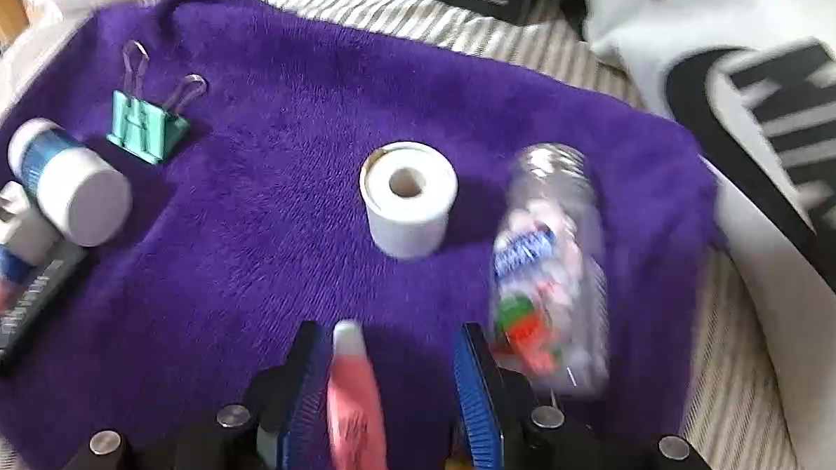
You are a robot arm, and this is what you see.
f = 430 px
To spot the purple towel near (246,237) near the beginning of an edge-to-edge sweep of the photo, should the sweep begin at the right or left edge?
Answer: left
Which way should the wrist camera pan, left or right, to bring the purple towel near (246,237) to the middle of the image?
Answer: left
